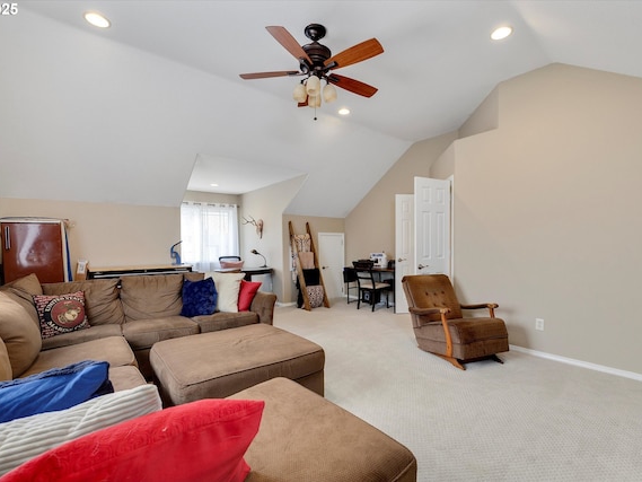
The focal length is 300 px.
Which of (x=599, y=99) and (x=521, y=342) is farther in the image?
(x=521, y=342)

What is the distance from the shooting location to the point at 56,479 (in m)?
0.46

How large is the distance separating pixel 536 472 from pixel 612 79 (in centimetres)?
337

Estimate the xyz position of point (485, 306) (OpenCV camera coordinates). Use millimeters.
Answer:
(1813, 718, 3273)

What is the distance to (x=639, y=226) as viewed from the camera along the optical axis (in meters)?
2.65

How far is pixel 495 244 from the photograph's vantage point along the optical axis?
3516 millimetres

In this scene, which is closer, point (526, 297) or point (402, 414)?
point (402, 414)

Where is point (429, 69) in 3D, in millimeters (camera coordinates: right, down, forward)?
(1139, -1795, 3136)

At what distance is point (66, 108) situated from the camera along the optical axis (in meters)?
3.11

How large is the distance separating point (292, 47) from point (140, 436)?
2391 millimetres

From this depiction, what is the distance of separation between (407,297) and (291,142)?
108 inches

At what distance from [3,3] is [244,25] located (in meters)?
1.75

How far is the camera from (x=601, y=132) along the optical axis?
2.83m

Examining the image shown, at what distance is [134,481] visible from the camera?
1.72 ft

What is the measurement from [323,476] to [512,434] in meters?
1.61

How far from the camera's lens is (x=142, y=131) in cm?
356

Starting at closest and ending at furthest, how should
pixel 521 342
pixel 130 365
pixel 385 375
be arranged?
pixel 130 365
pixel 385 375
pixel 521 342

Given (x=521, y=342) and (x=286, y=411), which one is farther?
(x=521, y=342)

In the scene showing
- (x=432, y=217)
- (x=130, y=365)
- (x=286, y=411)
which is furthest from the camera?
(x=432, y=217)

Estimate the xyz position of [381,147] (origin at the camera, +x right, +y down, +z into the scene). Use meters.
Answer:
(1.09, -1.66, 5.33)

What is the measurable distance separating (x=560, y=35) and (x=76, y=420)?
12.4 feet

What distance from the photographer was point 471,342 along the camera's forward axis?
2894mm

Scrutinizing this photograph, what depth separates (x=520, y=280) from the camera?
3.33m
